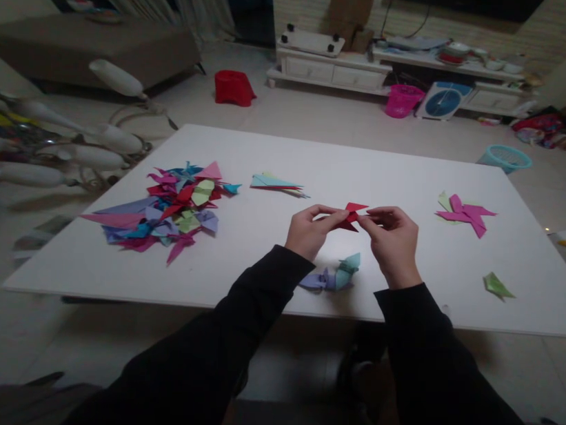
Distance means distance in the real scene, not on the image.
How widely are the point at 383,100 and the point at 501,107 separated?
1018 millimetres

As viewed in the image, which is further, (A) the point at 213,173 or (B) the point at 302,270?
(A) the point at 213,173

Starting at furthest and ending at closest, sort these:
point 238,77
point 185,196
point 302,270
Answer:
1. point 238,77
2. point 185,196
3. point 302,270

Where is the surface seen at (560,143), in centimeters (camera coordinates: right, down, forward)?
(243.3, -79.8, 135.5)

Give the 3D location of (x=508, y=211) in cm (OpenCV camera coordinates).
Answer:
(68.4, 0.0, 52.0)

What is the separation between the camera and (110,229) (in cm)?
55.2

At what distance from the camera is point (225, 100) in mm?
1632

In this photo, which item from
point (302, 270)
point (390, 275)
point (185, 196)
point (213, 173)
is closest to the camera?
point (390, 275)

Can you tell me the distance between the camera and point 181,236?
0.507 m

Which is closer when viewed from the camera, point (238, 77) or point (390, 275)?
point (390, 275)

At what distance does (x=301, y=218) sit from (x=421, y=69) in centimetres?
203.4

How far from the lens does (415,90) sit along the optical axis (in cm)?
145.7

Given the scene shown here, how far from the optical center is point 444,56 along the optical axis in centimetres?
120.3

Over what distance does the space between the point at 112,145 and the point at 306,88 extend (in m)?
1.579

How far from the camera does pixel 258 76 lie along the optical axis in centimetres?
180.8

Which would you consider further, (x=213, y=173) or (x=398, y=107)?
(x=398, y=107)

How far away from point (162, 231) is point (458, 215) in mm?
746

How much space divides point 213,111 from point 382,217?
1801 millimetres

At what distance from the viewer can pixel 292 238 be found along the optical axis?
30.5cm

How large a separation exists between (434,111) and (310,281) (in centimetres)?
201.3

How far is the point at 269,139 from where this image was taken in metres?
0.670

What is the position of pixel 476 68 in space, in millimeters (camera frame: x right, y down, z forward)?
(1373, -1369, 1186)

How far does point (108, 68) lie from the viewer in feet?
2.860
